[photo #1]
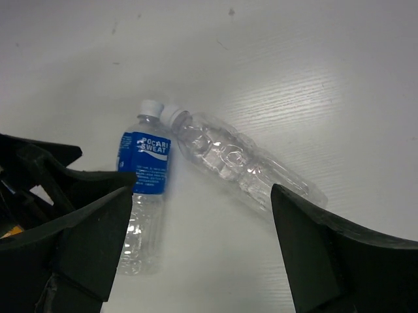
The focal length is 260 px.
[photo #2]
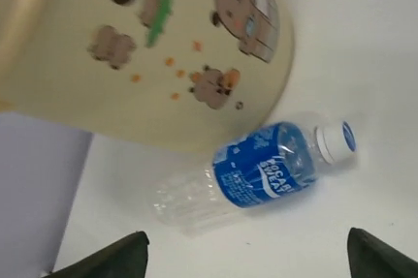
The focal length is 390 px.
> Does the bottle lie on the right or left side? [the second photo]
Right.
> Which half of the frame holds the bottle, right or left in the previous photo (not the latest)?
Left.
